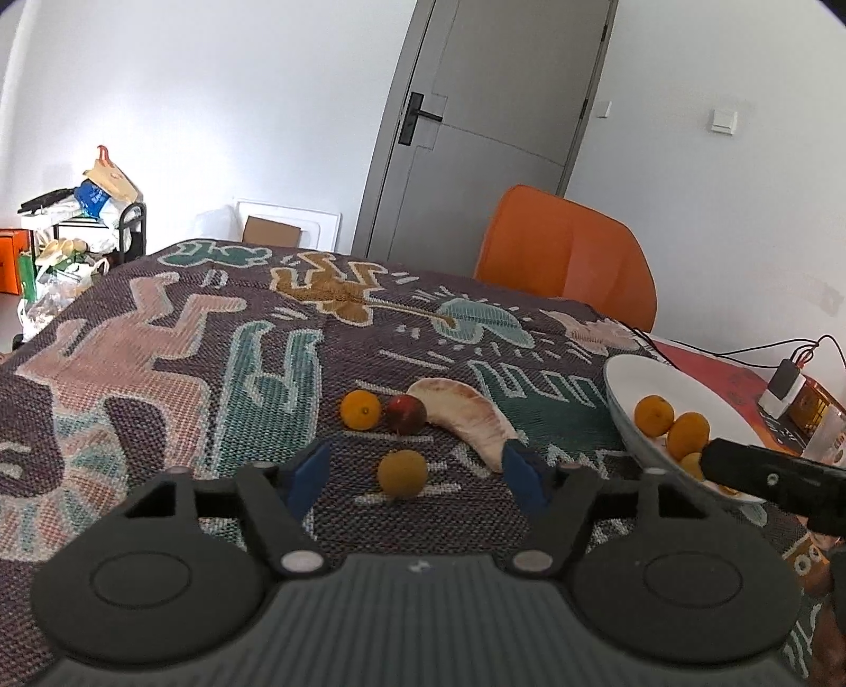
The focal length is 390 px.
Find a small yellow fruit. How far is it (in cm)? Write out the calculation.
Location: (402, 473)
Endpoints: (376, 474), (428, 474)
Size in the image = 428 - 376 = 52 px
True size: about 2.6 cm
Distance = focal length * true size / size in the image = 390 * 2.6 / 52 = 19.5 cm
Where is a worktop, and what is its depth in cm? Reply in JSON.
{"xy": [159, 370], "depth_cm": 21.9}
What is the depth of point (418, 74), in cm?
131.8
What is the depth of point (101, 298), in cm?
26.9
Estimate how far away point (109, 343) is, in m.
0.225
